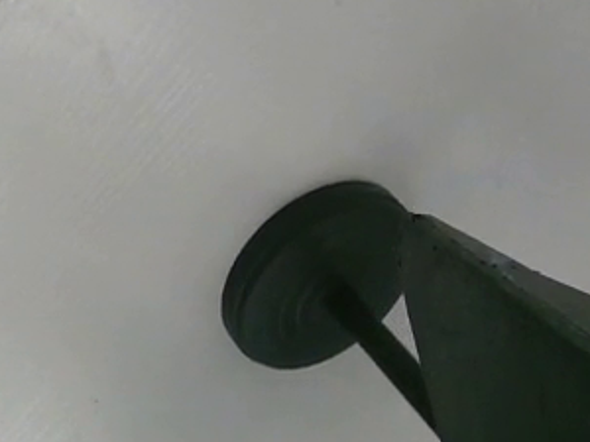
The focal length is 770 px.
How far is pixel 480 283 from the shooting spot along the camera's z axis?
0.378 feet

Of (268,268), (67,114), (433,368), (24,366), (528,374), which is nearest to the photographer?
(528,374)

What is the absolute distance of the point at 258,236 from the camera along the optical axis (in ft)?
1.212

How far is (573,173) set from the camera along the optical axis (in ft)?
1.622

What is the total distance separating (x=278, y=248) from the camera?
36.7 cm

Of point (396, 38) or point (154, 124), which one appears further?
point (396, 38)

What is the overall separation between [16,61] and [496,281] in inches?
7.83

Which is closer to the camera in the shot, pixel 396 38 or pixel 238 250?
pixel 396 38

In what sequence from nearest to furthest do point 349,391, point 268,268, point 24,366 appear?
point 24,366 → point 268,268 → point 349,391

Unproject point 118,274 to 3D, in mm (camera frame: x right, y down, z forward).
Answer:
(-78, 24, 339)

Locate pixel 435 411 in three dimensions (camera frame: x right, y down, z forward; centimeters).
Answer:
(2.3, 3.1, 13.7)

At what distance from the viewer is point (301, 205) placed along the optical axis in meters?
0.371

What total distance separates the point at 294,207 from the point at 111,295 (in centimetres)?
9.5

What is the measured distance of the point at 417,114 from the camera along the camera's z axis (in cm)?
38.5

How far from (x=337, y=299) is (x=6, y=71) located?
0.207m

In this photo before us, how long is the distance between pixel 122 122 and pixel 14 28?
0.199 ft

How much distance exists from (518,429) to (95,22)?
20.8cm

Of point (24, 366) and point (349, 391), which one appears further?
point (349, 391)

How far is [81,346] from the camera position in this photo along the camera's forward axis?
0.353m

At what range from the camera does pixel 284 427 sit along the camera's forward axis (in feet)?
1.593

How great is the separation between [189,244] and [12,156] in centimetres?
10.1

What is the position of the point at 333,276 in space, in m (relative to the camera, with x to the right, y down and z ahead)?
(0.018, 0.026, 0.392)

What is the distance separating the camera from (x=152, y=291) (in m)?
0.357
